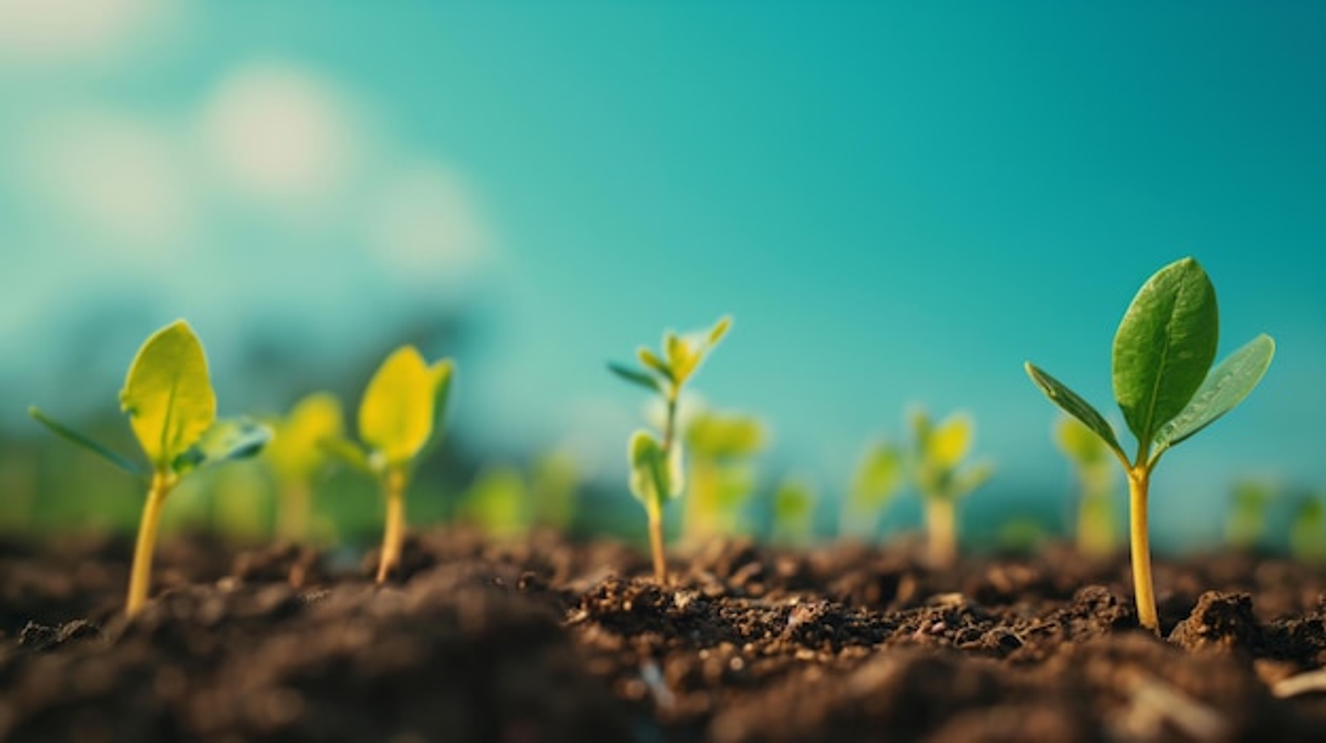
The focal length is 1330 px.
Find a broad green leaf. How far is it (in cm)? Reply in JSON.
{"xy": [1166, 346], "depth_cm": 22.7}
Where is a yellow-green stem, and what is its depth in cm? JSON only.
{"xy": [1142, 549], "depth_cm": 22.9}
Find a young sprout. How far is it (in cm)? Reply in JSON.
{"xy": [1166, 390], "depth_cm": 22.9}
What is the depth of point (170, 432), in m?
0.24
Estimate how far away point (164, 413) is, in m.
0.24
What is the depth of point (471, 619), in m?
0.19
